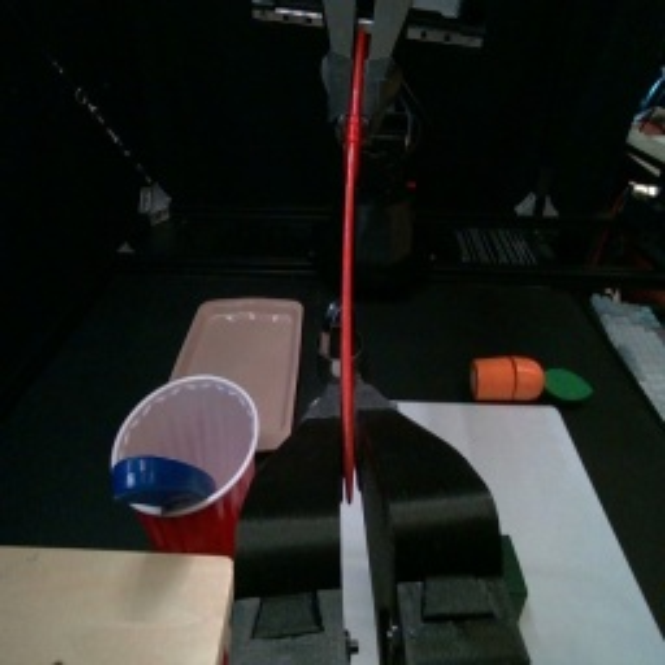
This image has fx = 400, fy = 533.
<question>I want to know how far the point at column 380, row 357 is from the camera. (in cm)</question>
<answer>About 47 cm</answer>
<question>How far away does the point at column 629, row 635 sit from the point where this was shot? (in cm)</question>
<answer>About 27 cm</answer>
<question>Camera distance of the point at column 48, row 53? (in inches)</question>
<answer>About 20 in</answer>
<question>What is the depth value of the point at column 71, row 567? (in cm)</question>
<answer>About 20 cm</answer>
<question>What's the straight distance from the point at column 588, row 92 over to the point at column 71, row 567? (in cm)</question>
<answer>About 80 cm</answer>
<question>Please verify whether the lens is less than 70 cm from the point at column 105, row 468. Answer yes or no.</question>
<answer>Yes</answer>
